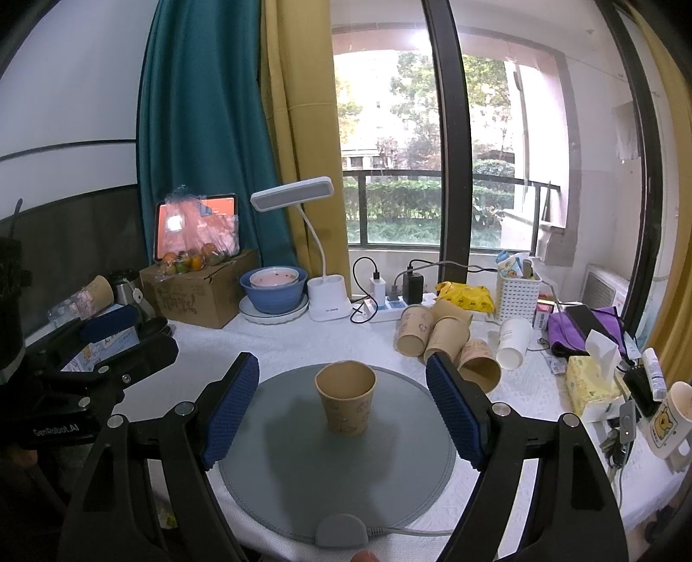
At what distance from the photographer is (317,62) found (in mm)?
430

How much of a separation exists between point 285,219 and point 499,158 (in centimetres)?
193.2

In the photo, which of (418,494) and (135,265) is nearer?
(418,494)

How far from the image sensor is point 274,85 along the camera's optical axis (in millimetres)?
450

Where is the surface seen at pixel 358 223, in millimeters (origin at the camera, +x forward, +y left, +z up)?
(2082, -128, 472)

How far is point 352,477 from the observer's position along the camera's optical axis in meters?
0.247

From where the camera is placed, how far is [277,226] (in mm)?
641

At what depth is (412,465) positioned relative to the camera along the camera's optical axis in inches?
9.99

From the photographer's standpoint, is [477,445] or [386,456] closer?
[477,445]

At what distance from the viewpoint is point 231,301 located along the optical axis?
60.7cm

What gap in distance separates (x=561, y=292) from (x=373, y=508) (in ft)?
7.965

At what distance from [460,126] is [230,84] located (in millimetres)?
602

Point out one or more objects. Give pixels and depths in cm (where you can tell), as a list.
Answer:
- desk lamp (319, 276): 67.4 cm
- mat (281, 470): 25.5 cm
- white basket (517, 289): 48.6 cm
- blue bowl (274, 292): 57.2 cm
- cardboard box (197, 293): 53.3 cm
- tissue box (593, 384)

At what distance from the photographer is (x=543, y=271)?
1.751 metres

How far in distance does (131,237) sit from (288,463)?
66.6 cm

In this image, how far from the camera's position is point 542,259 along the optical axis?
1.753 m

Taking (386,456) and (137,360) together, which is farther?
(386,456)

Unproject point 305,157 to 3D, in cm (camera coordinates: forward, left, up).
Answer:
(53.8, 8.1, 27.6)
